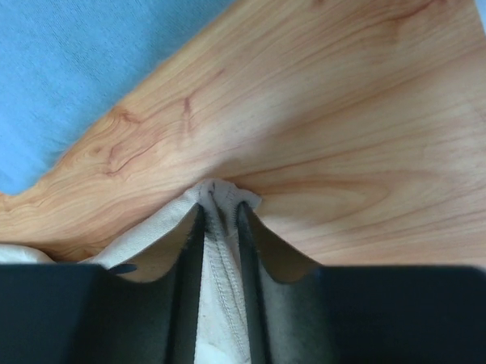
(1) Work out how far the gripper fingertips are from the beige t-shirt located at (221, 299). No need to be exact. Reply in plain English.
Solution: 52 mm from the fingertips.
